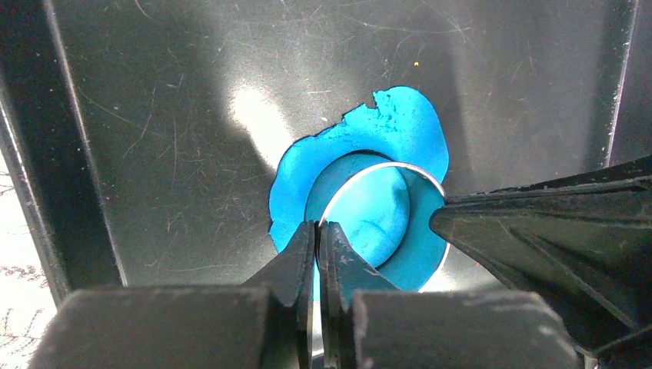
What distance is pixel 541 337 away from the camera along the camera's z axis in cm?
3.0

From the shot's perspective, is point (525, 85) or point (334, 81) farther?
point (525, 85)

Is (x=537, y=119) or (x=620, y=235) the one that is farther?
(x=537, y=119)

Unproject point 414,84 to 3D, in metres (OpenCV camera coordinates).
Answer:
(0.041, -0.046, 0.152)

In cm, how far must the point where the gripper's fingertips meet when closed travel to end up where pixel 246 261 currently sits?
3.8

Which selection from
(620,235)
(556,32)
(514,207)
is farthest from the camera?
(556,32)

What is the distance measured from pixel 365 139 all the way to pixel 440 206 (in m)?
0.045

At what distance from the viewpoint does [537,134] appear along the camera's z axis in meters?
0.185

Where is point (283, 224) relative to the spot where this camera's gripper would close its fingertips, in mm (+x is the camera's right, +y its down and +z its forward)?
(-17, -1, 2)

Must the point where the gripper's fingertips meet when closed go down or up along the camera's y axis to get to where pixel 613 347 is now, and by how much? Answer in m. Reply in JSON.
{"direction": "down", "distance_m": 0.039}

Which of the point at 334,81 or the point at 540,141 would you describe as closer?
the point at 334,81

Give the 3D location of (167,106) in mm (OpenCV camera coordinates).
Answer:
(-59, -30, 125)

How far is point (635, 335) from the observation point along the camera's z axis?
0.108 m

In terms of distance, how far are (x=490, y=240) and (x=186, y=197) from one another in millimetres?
125

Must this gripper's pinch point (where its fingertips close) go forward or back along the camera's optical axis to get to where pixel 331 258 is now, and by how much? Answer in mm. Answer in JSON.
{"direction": "back", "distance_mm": 53}

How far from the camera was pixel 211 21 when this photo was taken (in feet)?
0.397

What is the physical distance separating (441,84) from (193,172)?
11.9 centimetres

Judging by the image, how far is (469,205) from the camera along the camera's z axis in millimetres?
139

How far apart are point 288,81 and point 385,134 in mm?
50

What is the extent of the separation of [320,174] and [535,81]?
0.128m

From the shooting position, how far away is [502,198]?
0.437 feet

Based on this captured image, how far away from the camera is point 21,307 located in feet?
0.422

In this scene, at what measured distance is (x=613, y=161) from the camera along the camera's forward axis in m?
0.214

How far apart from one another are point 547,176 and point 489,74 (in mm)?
79

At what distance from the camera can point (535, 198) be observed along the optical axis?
12.5cm

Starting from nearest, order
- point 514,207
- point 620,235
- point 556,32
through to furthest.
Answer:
point 620,235
point 514,207
point 556,32

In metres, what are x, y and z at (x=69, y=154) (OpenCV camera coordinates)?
(-0.090, -0.010, 0.116)
